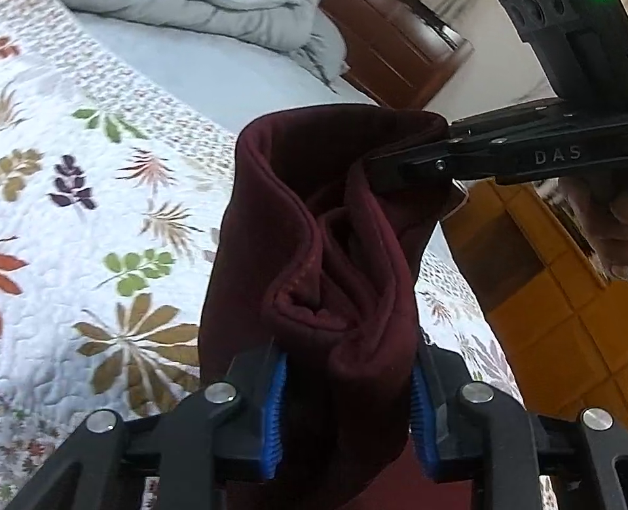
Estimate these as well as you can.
What's the length of the vector from point x=193, y=347 to point x=429, y=262? In cm, please. Number only.
66.5

With point x=601, y=67 as zero, what's the depth of point x=429, y=262? In cm, please. Number only.
77.2

Give me the range from the camera to point x=591, y=101. In cm, please. Number only.
15.9

Checking: how far is point x=451, y=22 from my camera right now? In cm, please. Number only.
166.6

what depth is point x=193, y=347 at
In cm, please. Number only.
37.8

camera to point x=352, y=418 distance pls
In cm, please. Number only.
9.3

